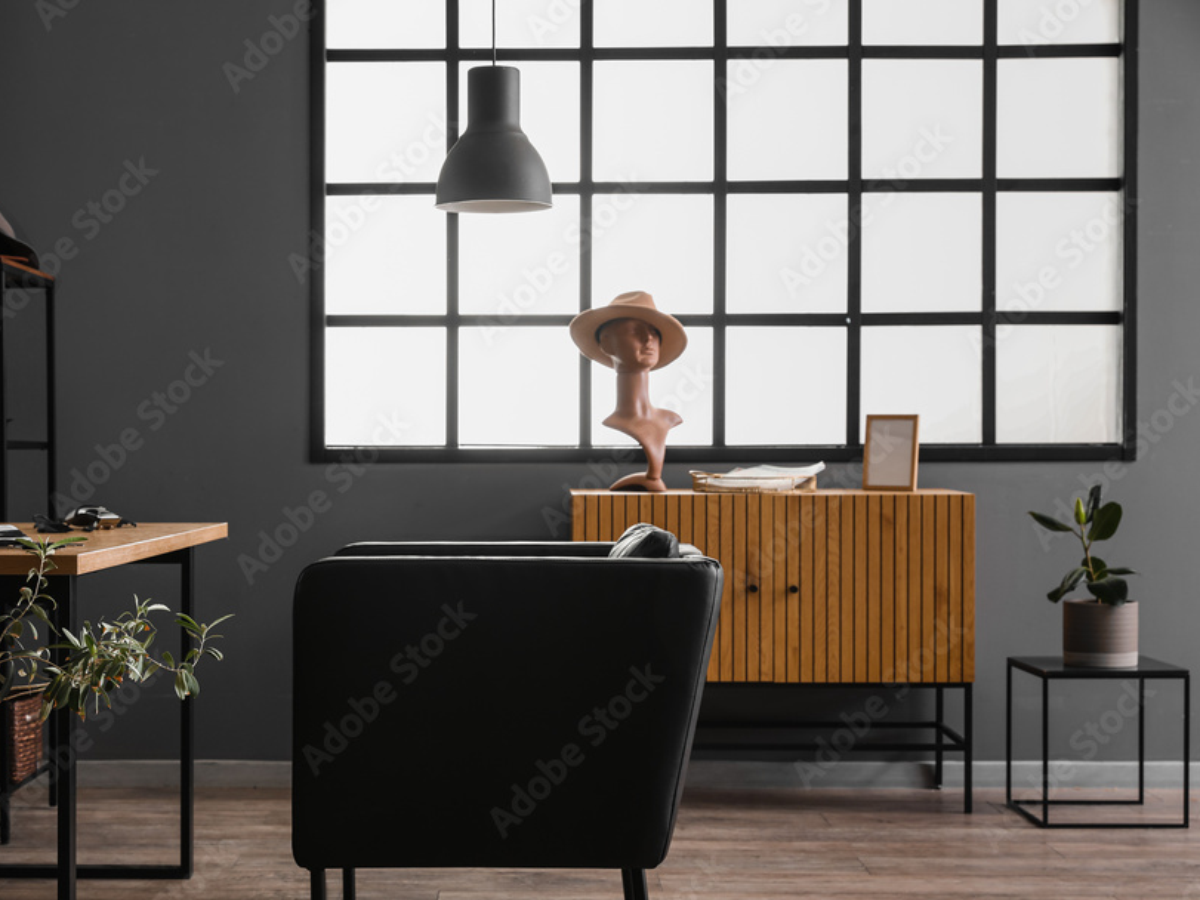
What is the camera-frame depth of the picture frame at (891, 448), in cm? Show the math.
Edges: (890, 414), (890, 490)
Actual size across the view ≈ 25.1 cm
Size in the image = 490 − 414 = 76 px
Focal length ≈ 1300 px
Depth = focal length × actual size / size in the image = 1300 × 25.1 / 76 = 429.3 cm
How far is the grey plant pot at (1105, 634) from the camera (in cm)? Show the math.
Edges: (1062, 634), (1138, 634)
Actual size across the view ≈ 23.3 cm
Size in the image = 1138 − 1062 = 76 px
Depth = focal length × actual size / size in the image = 1300 × 23.3 / 76 = 398.6 cm
